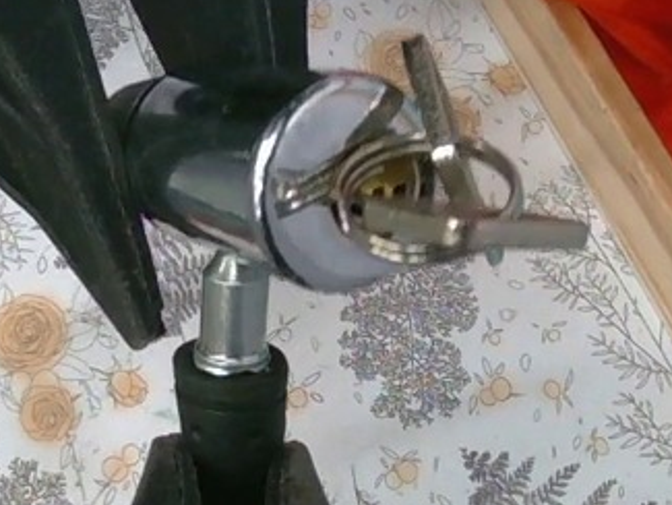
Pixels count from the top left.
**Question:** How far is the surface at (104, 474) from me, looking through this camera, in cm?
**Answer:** It's about 40.0 centimeters away.

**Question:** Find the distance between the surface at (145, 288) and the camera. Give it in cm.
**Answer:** Around 13.5 centimeters.

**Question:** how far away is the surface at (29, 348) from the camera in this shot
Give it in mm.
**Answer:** It's about 419 millimeters away.

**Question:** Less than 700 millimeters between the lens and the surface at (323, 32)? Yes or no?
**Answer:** Yes.

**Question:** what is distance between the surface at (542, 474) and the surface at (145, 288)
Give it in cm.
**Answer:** 32.1 centimeters

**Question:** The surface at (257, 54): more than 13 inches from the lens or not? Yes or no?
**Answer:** No.

